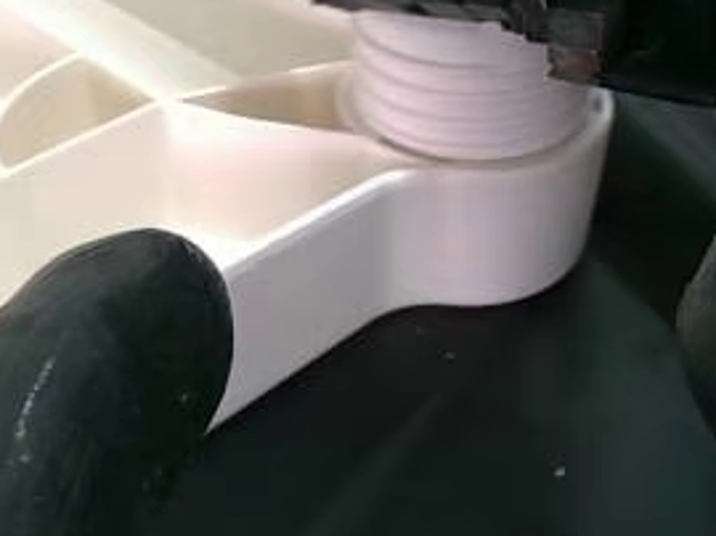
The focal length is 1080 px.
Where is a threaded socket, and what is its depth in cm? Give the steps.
Position in the image: (473, 102)
Edges: (350, 79), (593, 103)
Apparent span = sqrt((593 - 350)^2 + (103 - 79)^2) = 244 px
Real span: about 4.7 cm
Depth = focal length * real span / apparent span = 1080 * 4.7 / 244 = 20.8 cm
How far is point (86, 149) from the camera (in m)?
0.209
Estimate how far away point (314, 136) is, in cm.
20.8
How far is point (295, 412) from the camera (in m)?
0.206
